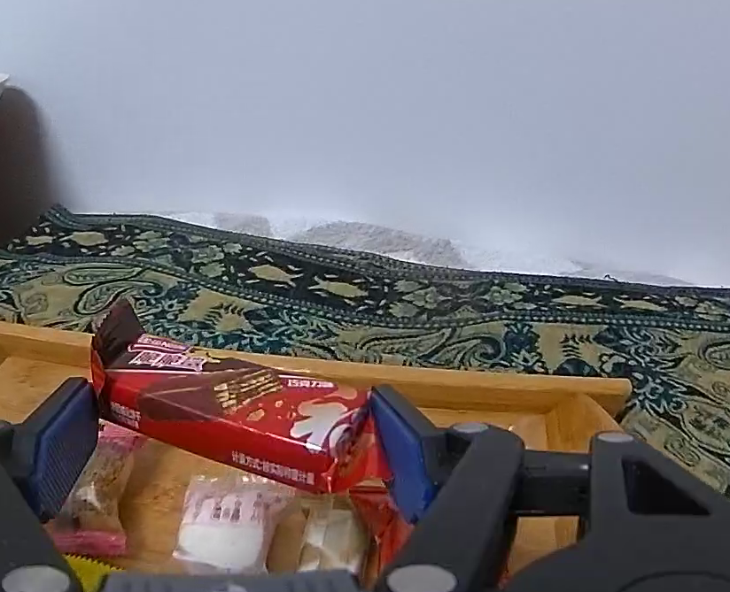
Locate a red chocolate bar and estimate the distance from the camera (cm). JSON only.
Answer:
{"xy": [240, 415], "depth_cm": 13.0}

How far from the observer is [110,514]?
0.775 ft

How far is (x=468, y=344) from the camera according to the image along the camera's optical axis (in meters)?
0.39

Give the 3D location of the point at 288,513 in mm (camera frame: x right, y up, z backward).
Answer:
(-27, -85, -247)

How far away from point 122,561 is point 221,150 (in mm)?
382

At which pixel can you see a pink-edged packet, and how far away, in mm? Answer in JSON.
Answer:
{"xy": [98, 495], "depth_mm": 238}

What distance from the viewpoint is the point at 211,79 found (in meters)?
0.51

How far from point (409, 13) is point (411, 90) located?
2.32 inches

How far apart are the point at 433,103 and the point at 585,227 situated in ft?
0.52

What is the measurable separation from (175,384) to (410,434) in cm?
5.4

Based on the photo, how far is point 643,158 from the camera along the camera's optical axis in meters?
0.48

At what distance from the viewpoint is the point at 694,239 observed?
1.644 feet

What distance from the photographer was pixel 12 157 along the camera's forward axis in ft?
1.89

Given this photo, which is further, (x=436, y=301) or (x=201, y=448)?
(x=436, y=301)

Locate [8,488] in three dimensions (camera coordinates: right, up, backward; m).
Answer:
(-0.043, -0.025, -0.071)

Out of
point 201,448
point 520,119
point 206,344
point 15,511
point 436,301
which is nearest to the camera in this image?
point 15,511

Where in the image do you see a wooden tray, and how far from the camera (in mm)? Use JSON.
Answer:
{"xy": [577, 388], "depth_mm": 306}

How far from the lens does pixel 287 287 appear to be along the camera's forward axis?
1.433 ft

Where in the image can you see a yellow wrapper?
(85,579)

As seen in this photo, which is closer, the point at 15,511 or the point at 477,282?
the point at 15,511

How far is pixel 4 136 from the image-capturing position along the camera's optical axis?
0.57m
